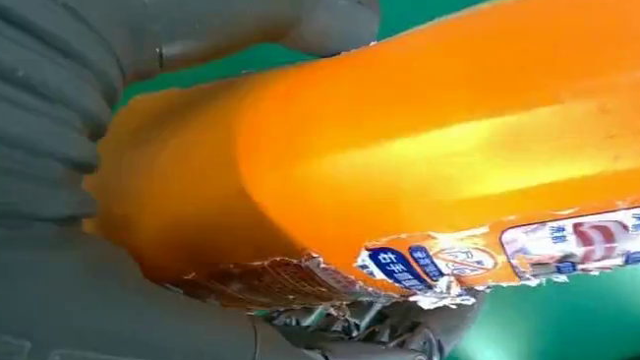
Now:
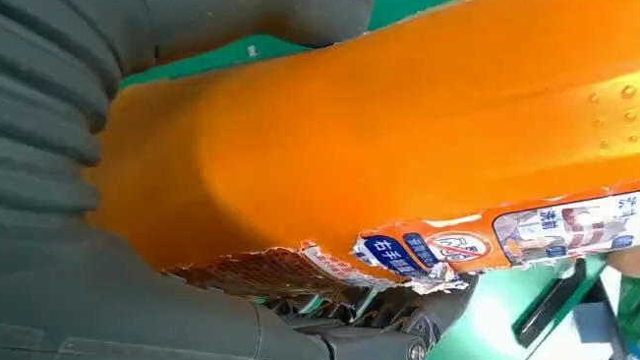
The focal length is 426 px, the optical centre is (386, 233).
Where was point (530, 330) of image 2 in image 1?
out of view
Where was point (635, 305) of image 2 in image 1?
out of view
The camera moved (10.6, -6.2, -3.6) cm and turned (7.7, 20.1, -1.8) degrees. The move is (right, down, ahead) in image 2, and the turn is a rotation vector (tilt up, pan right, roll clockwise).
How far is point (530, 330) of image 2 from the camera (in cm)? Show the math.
In image 1: out of view, so can't triangulate
Estimated depth ≈ 66.3 cm
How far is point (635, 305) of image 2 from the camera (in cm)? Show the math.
In image 1: out of view, so can't triangulate
Estimated depth ≈ 234.0 cm
